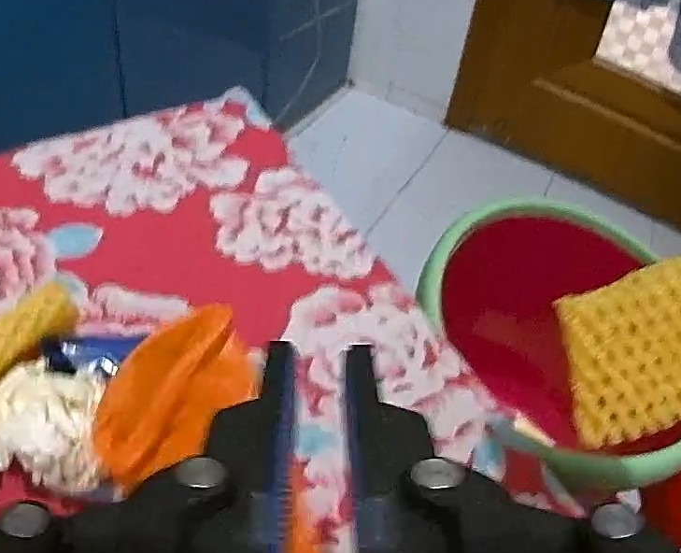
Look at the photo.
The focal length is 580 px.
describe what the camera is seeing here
A black two-jaw gripper is over a red floral-patterned surface with a few colorful items on the left, and a green-rimmed container with a yellow holey-textured item sits on the right above a pale tiled floor.

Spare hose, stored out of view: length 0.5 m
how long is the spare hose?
The spare hose is 0.5 m long.

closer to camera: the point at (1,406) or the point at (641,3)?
point at (1,406)

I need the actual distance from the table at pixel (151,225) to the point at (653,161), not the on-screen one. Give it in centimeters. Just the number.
124.8

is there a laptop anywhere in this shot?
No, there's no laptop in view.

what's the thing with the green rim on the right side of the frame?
A round bin or bucket, red inside

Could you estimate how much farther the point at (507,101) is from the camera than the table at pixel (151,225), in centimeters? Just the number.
96.2

